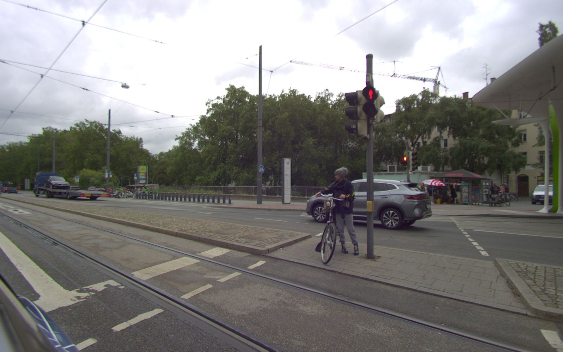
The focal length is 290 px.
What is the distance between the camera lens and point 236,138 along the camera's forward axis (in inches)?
2542

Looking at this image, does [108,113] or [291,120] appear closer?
[108,113]

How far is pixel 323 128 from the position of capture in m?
55.9

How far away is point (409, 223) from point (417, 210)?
0.47m

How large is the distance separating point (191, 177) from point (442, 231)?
218 ft

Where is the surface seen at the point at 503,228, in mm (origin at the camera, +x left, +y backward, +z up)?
(-7594, -9807, -1759)

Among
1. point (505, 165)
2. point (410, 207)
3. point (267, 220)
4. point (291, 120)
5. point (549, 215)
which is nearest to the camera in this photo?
point (410, 207)

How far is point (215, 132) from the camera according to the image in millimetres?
69651

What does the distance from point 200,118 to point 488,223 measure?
68008 mm

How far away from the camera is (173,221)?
9.88 m

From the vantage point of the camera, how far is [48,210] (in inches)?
633

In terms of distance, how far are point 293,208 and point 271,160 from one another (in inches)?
1474

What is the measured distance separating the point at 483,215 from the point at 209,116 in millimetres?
65501

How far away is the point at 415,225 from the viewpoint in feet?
29.9

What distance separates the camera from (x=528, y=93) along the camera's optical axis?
629 inches

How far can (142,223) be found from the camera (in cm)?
943

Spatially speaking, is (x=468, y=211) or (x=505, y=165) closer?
(x=468, y=211)

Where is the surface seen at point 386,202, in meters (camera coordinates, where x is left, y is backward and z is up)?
(-3.67, -9.79, -0.89)

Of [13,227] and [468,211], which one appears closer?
[13,227]

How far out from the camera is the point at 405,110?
5087cm

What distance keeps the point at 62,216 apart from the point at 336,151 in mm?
58763

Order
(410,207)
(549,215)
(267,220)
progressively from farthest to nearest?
(549,215) → (267,220) → (410,207)

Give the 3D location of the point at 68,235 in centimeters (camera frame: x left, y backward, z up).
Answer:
(559, -785, -159)
